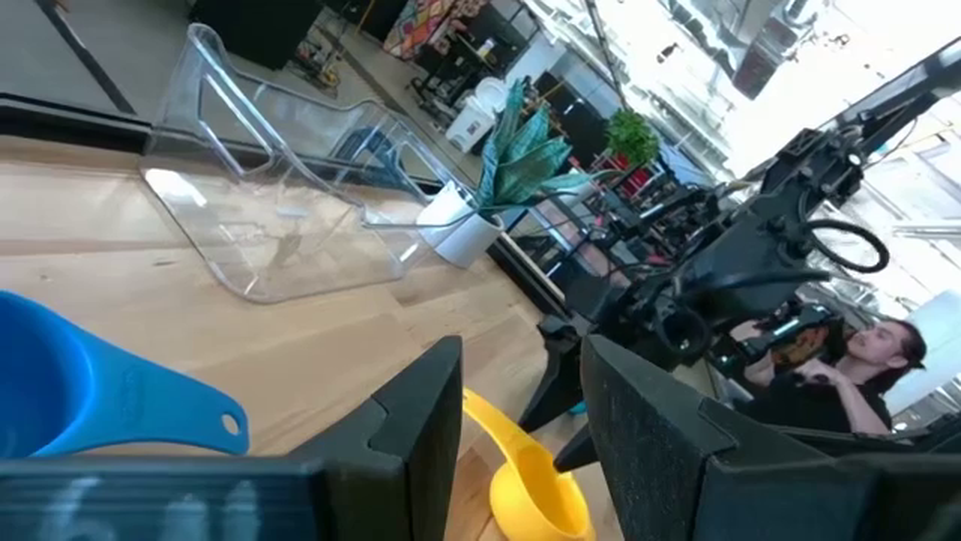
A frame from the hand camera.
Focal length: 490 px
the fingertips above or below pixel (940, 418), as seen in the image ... Above
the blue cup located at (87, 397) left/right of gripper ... Left
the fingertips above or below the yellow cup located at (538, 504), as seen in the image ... Above
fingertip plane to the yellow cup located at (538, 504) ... 6.4 inches
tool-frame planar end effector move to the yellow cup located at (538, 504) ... 1.0 inches right, 8.1 inches down
